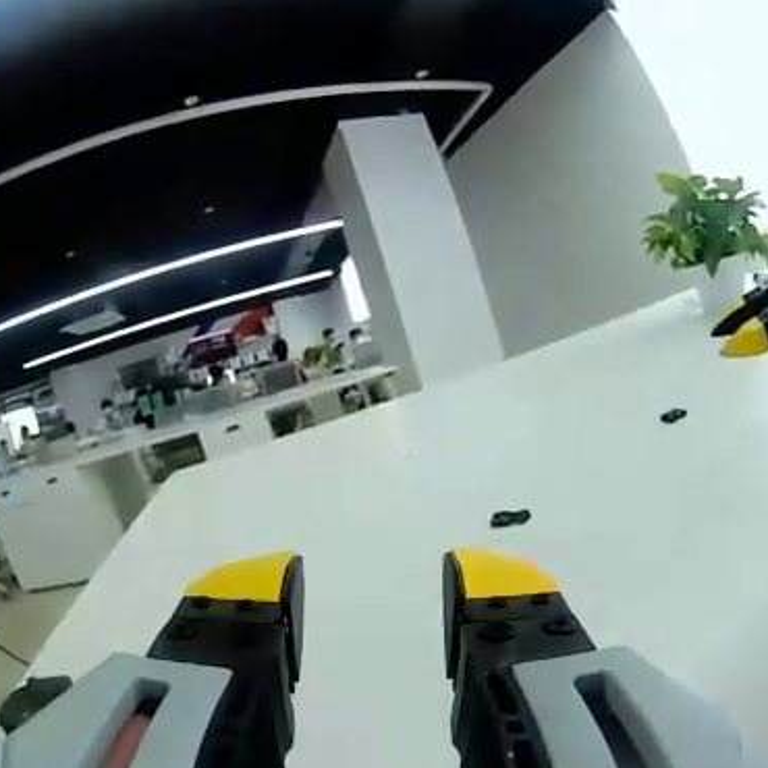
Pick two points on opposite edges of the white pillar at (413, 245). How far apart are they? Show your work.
Physical size: about 88.8 cm
Edges: (356, 263), (465, 230)
Size in the image = sqrt((465 - 356)^2 + (263 - 230)^2) = 114 px
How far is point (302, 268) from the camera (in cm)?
502.7
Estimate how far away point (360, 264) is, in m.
3.471
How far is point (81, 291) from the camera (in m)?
4.157
